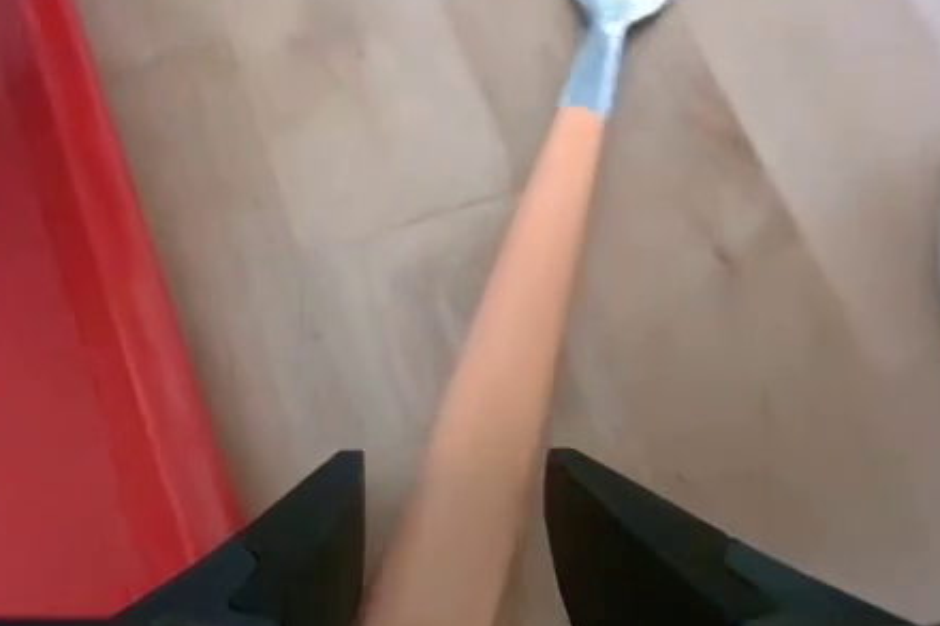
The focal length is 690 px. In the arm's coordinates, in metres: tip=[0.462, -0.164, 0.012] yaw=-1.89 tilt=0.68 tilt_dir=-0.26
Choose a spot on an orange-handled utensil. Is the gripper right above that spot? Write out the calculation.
Orange-handled utensil: pixel (500, 377)
Spot straight below the gripper: (453, 476)
Offset right in the image ≈ 0.008 m
Offset up in the image ≈ 0.017 m
Image right, in the arm's axes = (cos(yaw), sin(yaw)) = (cos(-1.89), sin(-1.89)) = (-0.314, -0.949)
Image up, in the arm's axes = (-sin(yaw), cos(yaw)) = (0.949, -0.314)
Move = offset right · image right + offset up · image up = 0.008 · (-0.314, -0.949) + 0.017 · (0.949, -0.314) = (0.014, -0.013) m
Target = tip + move = (0.462, -0.164) + (0.014, -0.013) = (0.476, -0.177) m
Length of the move = √(0.014² + (-0.013)²) = 0.019 m
Lined up (within 0.02 m)? 0.019 < 0.02, so yes
